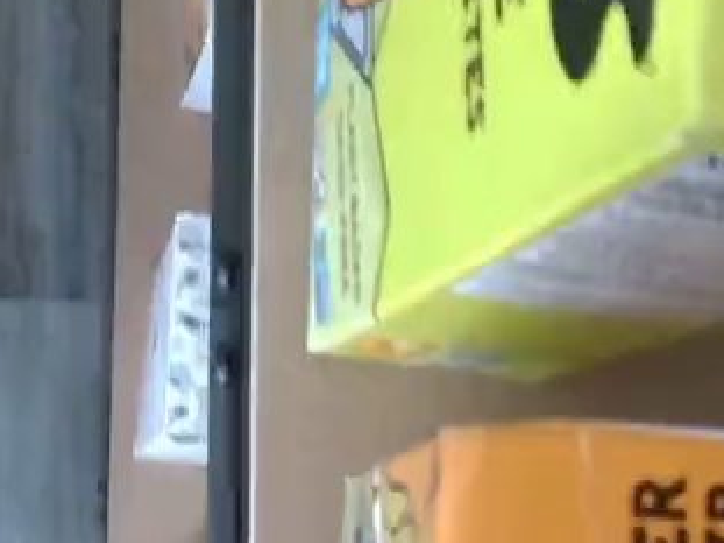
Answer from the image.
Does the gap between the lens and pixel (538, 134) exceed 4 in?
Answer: Yes.
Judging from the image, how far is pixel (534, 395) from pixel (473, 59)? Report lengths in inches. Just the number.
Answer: 4.3
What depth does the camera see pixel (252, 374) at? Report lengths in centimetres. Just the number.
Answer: 27.8
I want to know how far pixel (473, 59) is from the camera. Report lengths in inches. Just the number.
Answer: 7.5
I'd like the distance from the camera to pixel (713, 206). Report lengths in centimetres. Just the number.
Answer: 15.5
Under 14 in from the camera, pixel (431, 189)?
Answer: Yes.
